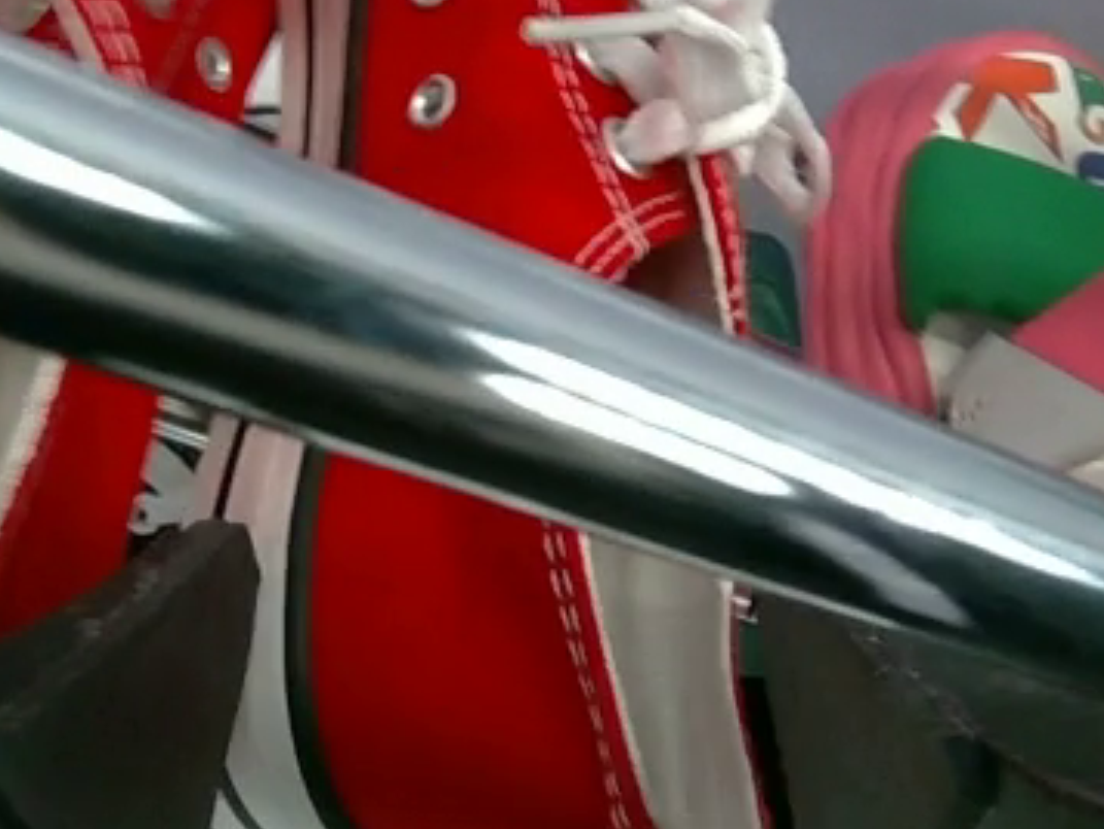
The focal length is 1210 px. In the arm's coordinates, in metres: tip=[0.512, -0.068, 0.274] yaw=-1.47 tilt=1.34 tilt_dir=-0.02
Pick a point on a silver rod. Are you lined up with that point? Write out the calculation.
Silver rod: pixel (483, 394)
Going straight down, the gripper lands at: (502, 545)
Offset right in the picture ≈ -0.040 m
Offset up in the picture ≈ -0.020 m, after correcting for the viewing angle (in raw pixels, the point is above the landing spot)
Picture right, in the arm's axes = (cos(yaw), sin(yaw)) = (cos(-1.47), sin(-1.47)) = (0.101, -0.995)
Picture up, in the arm's axes = (-sin(yaw), cos(yaw)) = (0.995, 0.101)
Move = offset right × picture right + offset up × picture up = -0.040 × (0.101, -0.995) + (-0.020) × (0.995, 0.101) = (-0.024, 0.038) m
New position = tip + move = (0.512, -0.068) + (-0.024, 0.038) = (0.488, -0.030) m
Length of the move = √((-0.024)² + 0.038²) = 0.045 m
Lined up (within 0.02 m)? 0.045 ≥ 0.02, so no
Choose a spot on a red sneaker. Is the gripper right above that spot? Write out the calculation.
Red sneaker: pixel (514, 678)
Going straight down, the gripper lands at: (502, 545)
Offset right in the picture ≈ 0.002 m
Offset up in the picture ≈ -0.016 m
Picture right, in the arm's axes = (cos(yaw), sin(yaw)) = (cos(-1.47), sin(-1.47)) = (0.101, -0.995)
Picture up, in the arm's axes = (-sin(yaw), cos(yaw)) = (0.995, 0.101)
Move = offset right × picture right + offset up × picture up = 0.002 × (0.101, -0.995) + (-0.016) × (0.995, 0.101) = (-0.016, -0.004) m
New position = tip + move = (0.512, -0.068) + (-0.016, -0.004) = (0.496, -0.072) m
Length of the move = √((-0.016)² + (-0.004)²) = 0.016 m
Lined up (within 0.02 m)? 0.016 < 0.02, so yes
